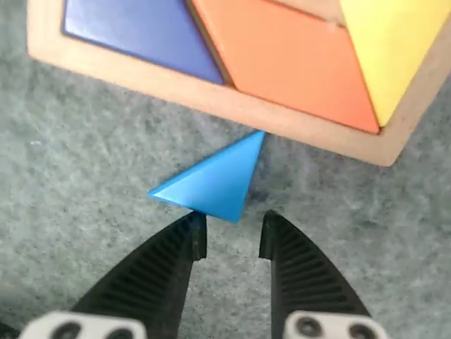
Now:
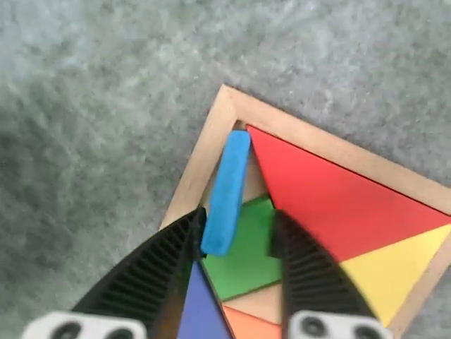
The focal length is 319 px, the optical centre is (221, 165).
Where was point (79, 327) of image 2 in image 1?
on the gripper
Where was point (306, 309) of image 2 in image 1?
on the gripper
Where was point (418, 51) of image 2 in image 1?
out of view
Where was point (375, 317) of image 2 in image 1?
on the gripper
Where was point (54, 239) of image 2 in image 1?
out of view
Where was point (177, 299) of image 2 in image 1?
on the gripper
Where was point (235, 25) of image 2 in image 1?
out of view
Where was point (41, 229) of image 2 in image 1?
out of view
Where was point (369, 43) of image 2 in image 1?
out of view
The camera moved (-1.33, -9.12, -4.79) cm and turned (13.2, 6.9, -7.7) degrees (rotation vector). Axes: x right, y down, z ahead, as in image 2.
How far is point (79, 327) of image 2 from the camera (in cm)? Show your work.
In image 1: it moves with the camera, so can't triangulate
Depth by eye ≈ 7.2 cm
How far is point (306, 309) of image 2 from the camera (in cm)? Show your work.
In image 1: it moves with the camera, so can't triangulate
Depth by eye ≈ 7.9 cm
